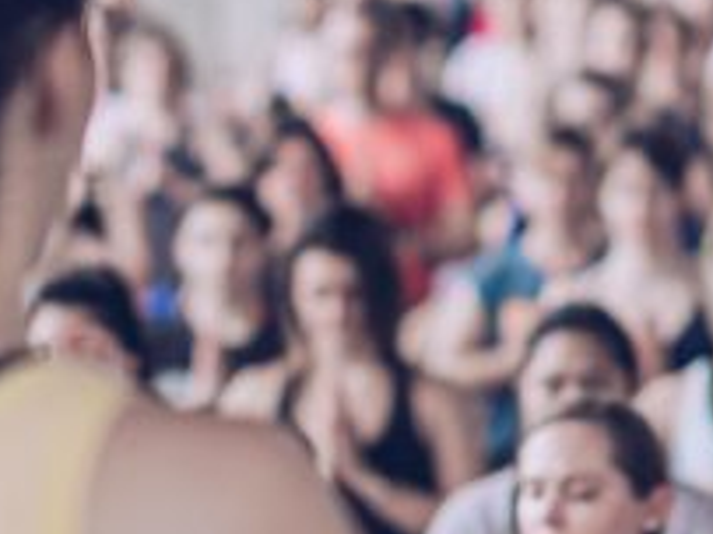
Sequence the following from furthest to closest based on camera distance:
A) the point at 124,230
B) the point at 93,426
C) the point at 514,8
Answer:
1. the point at 514,8
2. the point at 124,230
3. the point at 93,426

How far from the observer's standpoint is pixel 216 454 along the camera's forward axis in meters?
1.79

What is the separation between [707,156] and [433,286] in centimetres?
148

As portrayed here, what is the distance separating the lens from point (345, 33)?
422 inches

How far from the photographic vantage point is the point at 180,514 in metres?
1.78

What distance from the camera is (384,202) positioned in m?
10.5

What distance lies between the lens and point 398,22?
1077 cm

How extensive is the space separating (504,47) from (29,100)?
12.1 m

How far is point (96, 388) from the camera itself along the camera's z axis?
183 centimetres

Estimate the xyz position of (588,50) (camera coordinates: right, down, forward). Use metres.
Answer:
(0.77, -0.72, 12.31)

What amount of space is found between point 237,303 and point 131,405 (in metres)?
5.68

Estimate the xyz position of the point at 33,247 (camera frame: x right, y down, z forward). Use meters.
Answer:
(-0.16, -0.01, 1.88)

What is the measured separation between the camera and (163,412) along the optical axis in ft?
6.01

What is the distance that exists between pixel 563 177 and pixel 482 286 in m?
0.38

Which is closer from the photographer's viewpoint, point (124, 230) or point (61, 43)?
point (61, 43)

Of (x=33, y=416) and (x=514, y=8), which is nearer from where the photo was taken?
(x=33, y=416)

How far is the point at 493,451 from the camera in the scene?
312 inches

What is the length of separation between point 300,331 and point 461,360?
127 cm

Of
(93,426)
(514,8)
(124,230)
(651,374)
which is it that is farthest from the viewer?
(514,8)

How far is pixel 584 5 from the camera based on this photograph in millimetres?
12956

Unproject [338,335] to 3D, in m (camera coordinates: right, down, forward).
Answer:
(-0.03, 0.13, 7.06)

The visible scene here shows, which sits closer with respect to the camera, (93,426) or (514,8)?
(93,426)

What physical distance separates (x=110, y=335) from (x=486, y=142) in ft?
19.8
